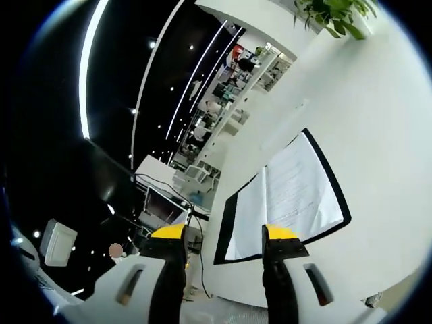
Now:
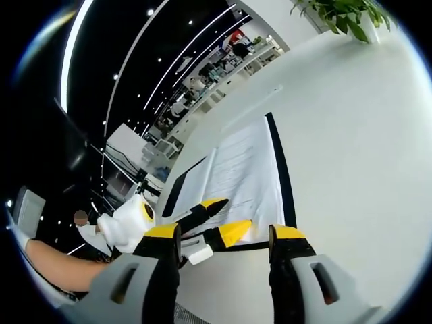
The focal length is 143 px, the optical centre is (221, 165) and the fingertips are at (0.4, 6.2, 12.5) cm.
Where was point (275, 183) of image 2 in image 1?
[329, 186]
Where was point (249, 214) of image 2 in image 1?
[315, 213]
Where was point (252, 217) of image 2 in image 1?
[318, 215]
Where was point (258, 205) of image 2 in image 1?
[318, 205]
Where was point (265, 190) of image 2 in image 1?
[323, 193]
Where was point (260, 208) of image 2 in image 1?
[321, 208]
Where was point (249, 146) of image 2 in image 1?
[297, 161]
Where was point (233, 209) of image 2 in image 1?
[301, 213]
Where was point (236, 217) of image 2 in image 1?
[304, 218]
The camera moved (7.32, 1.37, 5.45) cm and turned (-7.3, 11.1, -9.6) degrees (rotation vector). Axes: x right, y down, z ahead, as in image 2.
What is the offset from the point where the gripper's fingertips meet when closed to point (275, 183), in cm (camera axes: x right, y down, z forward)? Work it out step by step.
Same point in image 1: (329, 186)
Lens distortion: too large to triangulate
Depth: about 19.7 cm
Right of the camera: about 7.8 cm
Down from the camera: about 2.6 cm
From the fingertips = (right, down, depth) - fingertips = (7.8, 2.6, 19.7) - (0.4, 6.2, 12.5) = (7.4, -3.6, 7.2) cm
Between the fingers? no
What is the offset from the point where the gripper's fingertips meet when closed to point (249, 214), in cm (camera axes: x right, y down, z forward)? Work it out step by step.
Same point in image 1: (315, 213)
Lens distortion: too large to triangulate
Depth: about 19.6 cm
Right of the camera: about 4.0 cm
Down from the camera: about 7.1 cm
From the fingertips = (right, down, depth) - fingertips = (4.0, 7.1, 19.6) - (0.4, 6.2, 12.5) = (3.6, 0.9, 7.1) cm
Between the fingers? no
